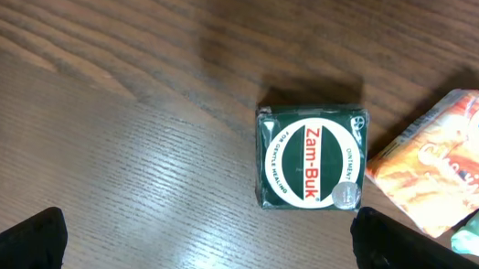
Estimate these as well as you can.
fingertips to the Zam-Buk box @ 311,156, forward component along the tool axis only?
Still 0.076 metres.

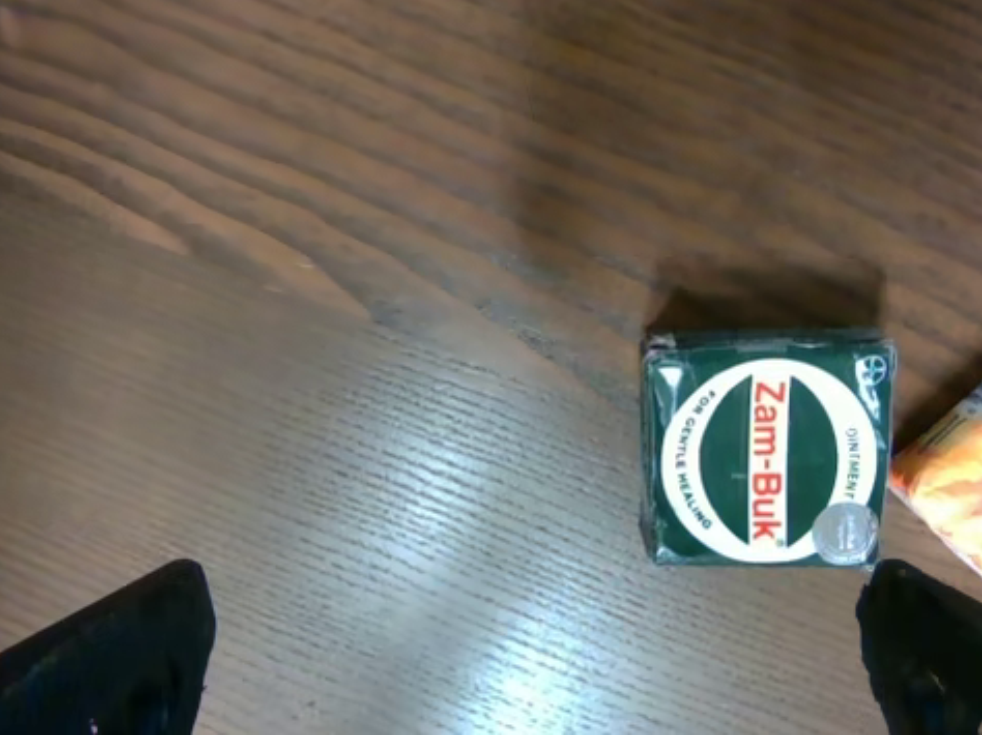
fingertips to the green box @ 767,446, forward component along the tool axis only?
Still 0.077 metres.

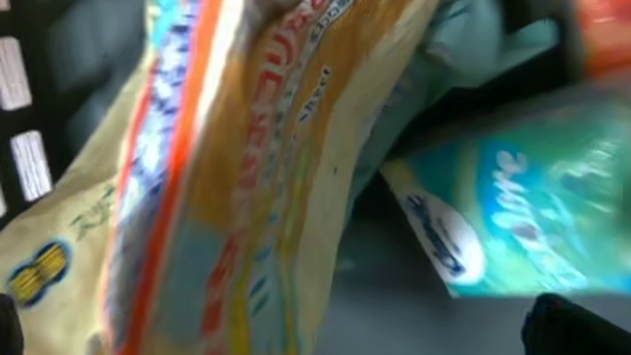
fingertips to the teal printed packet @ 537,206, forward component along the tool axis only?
Still 0.043 metres.

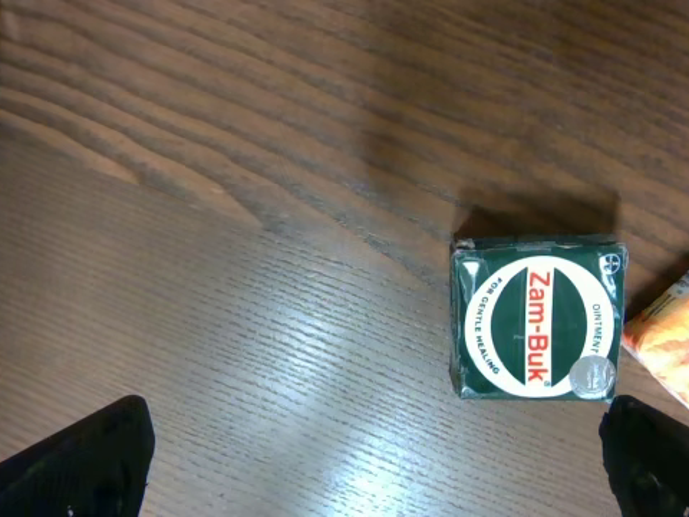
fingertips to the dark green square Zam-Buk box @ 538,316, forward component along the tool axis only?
Still 0.076 metres.

